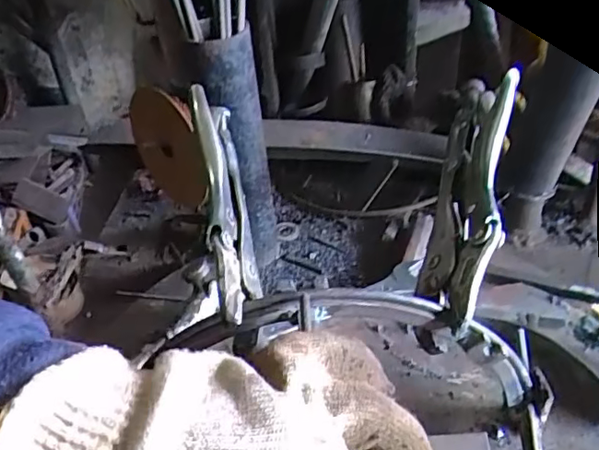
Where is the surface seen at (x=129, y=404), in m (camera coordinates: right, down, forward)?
(-0.061, 0.065, 0.215)

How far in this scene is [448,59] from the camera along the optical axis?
735 millimetres

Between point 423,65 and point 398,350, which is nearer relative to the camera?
point 398,350

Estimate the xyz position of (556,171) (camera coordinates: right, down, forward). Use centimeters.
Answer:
(23.3, -4.9, 54.0)

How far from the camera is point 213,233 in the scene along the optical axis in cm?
33.7

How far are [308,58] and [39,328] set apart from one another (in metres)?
0.509

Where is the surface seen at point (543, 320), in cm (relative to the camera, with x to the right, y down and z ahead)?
(18.4, 7.2, 44.8)

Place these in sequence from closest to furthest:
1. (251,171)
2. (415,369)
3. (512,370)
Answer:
(512,370) < (415,369) < (251,171)

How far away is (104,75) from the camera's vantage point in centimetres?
219.2

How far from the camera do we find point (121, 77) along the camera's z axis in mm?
2191

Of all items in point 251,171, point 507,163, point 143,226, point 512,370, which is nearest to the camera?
point 512,370

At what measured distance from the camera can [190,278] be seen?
468mm

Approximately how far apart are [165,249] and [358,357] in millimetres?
359

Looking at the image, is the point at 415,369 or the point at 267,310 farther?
the point at 415,369

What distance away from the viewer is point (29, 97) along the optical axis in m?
2.006

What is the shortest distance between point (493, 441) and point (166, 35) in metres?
0.672

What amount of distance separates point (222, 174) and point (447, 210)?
5.93 inches

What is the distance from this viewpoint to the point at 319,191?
27.40 inches

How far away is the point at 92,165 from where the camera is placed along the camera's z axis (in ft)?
6.856

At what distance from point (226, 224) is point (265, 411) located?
15.2cm

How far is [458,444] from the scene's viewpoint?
270 millimetres

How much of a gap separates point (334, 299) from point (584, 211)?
0.415 meters

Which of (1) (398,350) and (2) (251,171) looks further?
(2) (251,171)
